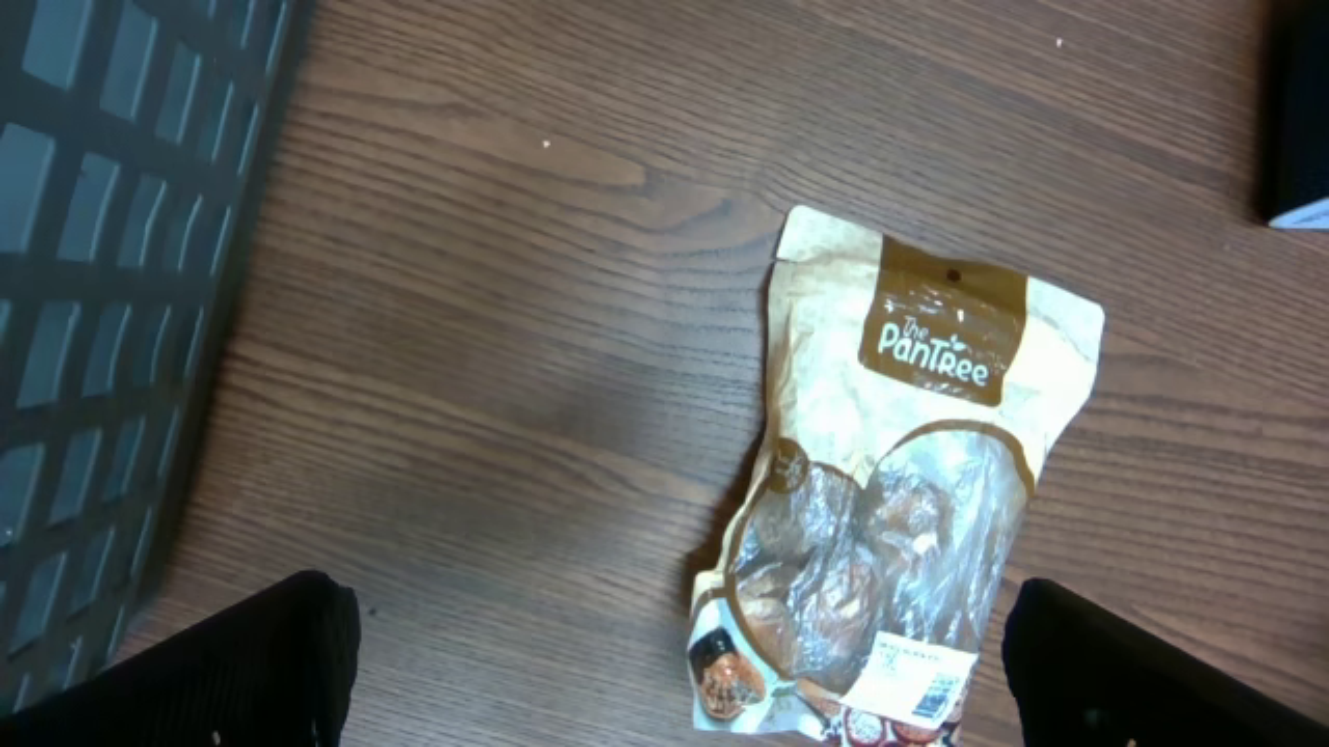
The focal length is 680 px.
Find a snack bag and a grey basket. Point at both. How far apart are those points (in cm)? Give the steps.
Snack bag: pixel (935, 351), depth ≈ 28.8 cm
Grey basket: pixel (146, 81), depth ≈ 17.3 cm
Difference in the image plane ≈ 25.9 cm
Depth difference = 28.8 - 17.3 = 11.5 cm
Straight-line distance = √(difference in the image plane² + depth difference²) = √(25.9² + 11.5²) = 28.3 cm
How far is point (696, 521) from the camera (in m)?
0.304
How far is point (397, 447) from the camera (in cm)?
28.9
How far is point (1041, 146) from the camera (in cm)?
31.1
